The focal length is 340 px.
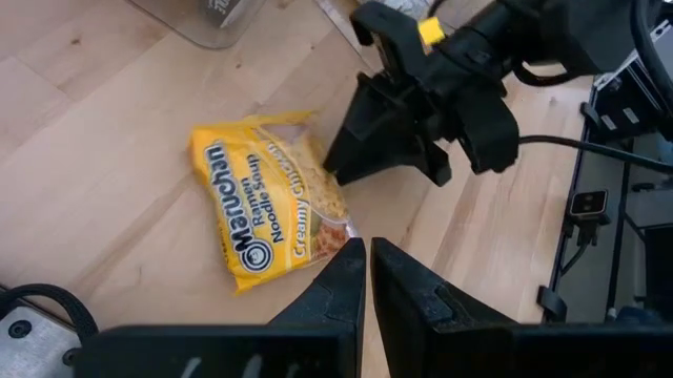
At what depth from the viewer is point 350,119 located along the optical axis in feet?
0.88

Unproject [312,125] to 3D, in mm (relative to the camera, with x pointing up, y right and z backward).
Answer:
(64, -25, -324)

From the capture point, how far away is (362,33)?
0.24 metres

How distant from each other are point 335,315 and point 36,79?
11.15 inches

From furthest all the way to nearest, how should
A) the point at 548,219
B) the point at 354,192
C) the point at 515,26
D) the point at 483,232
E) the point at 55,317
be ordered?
the point at 548,219
the point at 483,232
the point at 354,192
the point at 515,26
the point at 55,317

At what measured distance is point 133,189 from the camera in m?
0.24

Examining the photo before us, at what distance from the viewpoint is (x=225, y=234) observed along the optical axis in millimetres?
244

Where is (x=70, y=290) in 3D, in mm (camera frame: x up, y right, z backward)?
(-62, -169, -212)

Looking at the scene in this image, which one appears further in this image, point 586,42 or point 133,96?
point 133,96

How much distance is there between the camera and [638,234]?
2368 millimetres

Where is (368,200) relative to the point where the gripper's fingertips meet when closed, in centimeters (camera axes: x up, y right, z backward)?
(1.2, 1.9, -22.6)

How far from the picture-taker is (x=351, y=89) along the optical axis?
35.8 cm

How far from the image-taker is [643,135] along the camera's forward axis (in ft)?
2.55

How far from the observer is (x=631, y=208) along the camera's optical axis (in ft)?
7.89

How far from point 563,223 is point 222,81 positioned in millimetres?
494

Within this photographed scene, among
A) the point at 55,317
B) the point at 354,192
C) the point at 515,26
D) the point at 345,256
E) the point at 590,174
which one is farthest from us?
the point at 590,174

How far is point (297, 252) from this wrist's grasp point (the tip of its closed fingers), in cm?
15.5

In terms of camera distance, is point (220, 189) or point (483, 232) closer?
point (220, 189)

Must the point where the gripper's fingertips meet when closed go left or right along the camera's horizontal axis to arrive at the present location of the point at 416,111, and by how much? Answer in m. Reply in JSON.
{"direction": "right", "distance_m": 0.049}

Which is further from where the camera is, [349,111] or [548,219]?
[548,219]

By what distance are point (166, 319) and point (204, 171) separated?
0.11 metres

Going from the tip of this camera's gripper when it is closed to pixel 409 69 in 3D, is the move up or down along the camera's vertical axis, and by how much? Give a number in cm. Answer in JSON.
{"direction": "up", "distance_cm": 9.9}

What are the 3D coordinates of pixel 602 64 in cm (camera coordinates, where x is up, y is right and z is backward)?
(7.8, 16.0, -20.5)

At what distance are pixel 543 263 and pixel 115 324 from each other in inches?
18.72

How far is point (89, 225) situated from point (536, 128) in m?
0.56

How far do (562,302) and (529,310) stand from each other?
0.06 meters

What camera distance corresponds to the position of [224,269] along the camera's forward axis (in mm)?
258
